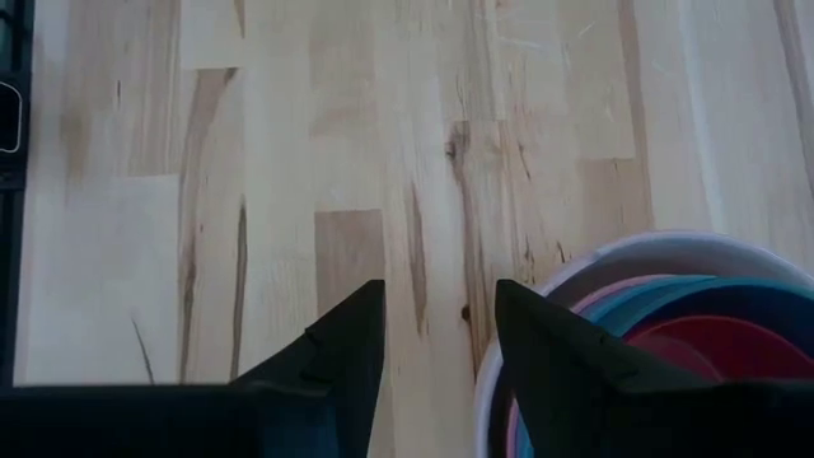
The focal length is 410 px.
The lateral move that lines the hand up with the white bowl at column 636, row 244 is 9.3 centimeters to the right.
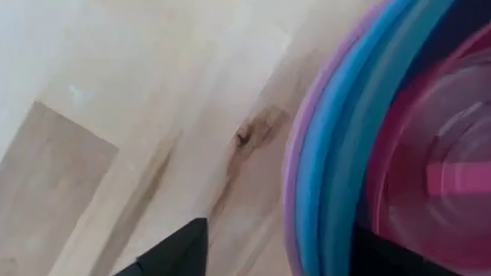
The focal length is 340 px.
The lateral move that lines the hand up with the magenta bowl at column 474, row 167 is 8.6 centimeters to the right.
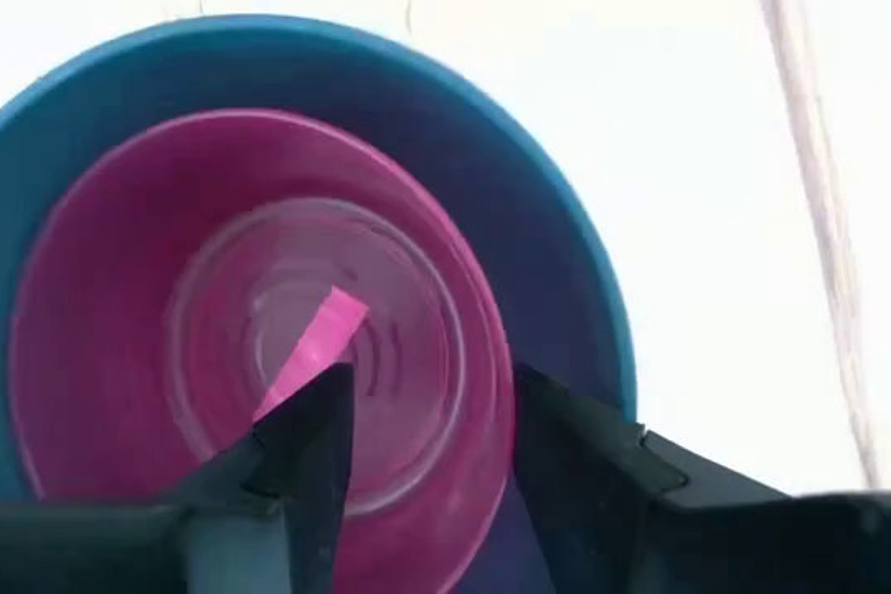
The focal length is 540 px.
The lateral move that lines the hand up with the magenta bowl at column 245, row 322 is 5.2 centimeters to the left.
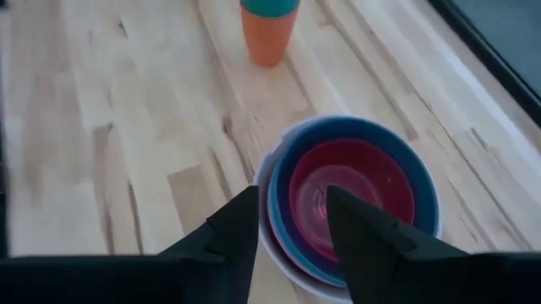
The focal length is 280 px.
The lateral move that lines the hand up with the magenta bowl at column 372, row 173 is 10.0 centimeters to the right.
